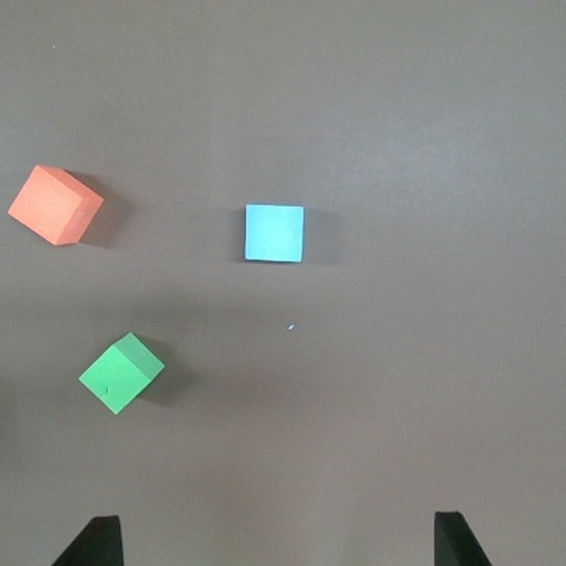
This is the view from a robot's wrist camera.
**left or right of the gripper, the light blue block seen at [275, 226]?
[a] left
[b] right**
[a]

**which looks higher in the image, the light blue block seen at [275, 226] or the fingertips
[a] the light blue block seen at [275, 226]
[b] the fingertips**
[a]

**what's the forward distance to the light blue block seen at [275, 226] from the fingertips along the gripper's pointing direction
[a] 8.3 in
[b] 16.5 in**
[b]

